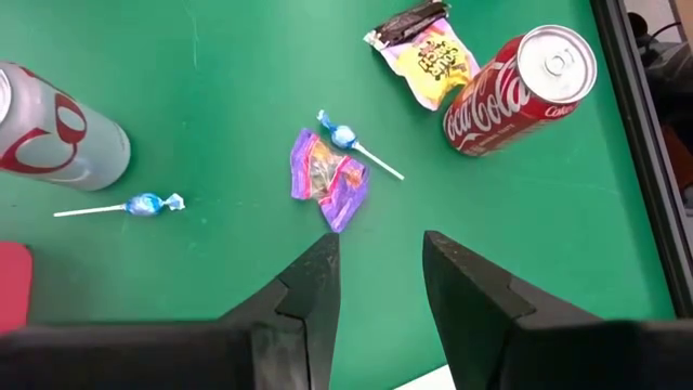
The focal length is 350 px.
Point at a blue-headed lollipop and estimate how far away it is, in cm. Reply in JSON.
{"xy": [345, 138], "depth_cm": 31.5}
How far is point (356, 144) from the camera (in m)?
0.325
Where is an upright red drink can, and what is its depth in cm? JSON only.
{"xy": [520, 91], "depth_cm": 22.5}
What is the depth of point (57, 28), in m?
0.320
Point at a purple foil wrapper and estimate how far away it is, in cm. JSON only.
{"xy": [328, 178], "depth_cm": 31.1}
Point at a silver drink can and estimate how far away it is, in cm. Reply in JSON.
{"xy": [54, 129], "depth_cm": 21.5}
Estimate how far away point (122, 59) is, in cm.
32.1
